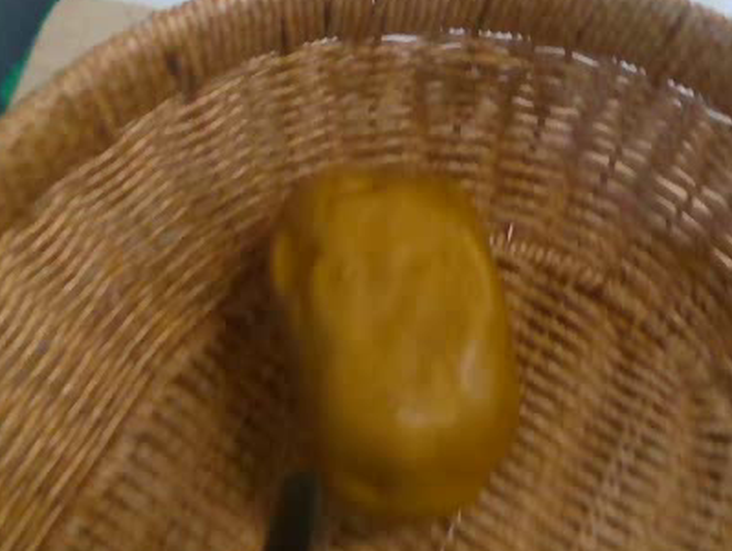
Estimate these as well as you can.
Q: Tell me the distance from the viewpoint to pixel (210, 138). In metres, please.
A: 0.290 m
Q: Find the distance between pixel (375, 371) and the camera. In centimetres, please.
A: 24.1 cm
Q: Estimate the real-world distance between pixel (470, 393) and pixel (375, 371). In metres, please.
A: 0.022 m
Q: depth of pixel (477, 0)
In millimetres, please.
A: 279 mm
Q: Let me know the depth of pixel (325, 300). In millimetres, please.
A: 249 mm
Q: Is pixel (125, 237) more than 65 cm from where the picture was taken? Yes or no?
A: No
